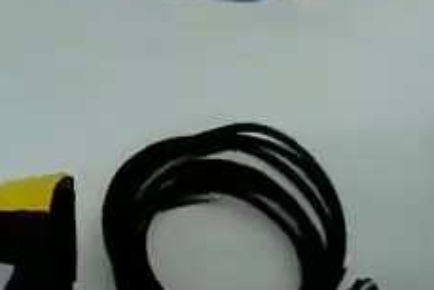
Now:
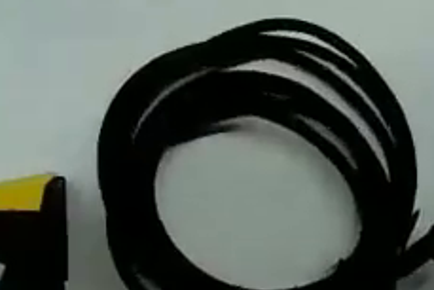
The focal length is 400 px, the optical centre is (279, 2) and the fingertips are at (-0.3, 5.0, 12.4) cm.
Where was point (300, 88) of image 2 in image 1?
[260, 174]
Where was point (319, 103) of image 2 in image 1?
[274, 186]
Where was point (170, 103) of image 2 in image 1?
[161, 180]
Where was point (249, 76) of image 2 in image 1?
[221, 163]
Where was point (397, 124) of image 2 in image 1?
[332, 202]
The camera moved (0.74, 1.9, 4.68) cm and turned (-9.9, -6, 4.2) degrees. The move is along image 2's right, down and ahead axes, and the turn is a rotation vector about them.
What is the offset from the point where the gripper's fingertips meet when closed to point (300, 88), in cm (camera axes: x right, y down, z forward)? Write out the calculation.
In image 1: (260, 174)
Lens distortion: large, but it has little effect on this depth
With the camera's turn undone = (260, 174) rotated by (9.9, 6, -4.2) degrees = (311, 97)
Disparity in x = 311 - 300 = 11 px
Pixels from centre = 311 - 279 = 32 px
Depth = (focal length · move right - pixels from centre · move ahead) / disparity = (400 · 0.74 - 32 · 4.68) / 11 = (296 - 149.76) / 11 = 146.24 / 11 = 13.3 cm
Right of the camera = (x - centre x) · depth / focal length = (300 - 279) · 13.3 / 400 = 0.7 cm
Down from the camera = (y - centre y) · depth / focal length = (88 - 2) · 13.3 / 400 = 2.9 cm
Offset = (right, down, depth) - fingertips = (0.7, 2.9, 13.3) - (-0.3, 5.0, 12.4) = (1.0, -2.1, 0.9) cm
Between the fingers? no
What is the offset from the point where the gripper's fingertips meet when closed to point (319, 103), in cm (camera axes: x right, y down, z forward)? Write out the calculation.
In image 1: (274, 186)
Lens distortion: too large to triangulate
Estimated depth ≈ 13.9 cm
Right of the camera = (x - centre x) · depth / focal length = (319 - 279) · 13.9 / 400 = 1.4 cm
Down from the camera = (y - centre y) · depth / focal length = (103 - 2) · 13.9 / 400 = 3.5 cm
Offset = (right, down, depth) - fingertips = (1.4, 3.5, 13.9) - (-0.3, 5.0, 12.4) = (1.7, -1.5, 1.5) cm
Between the fingers? maybe
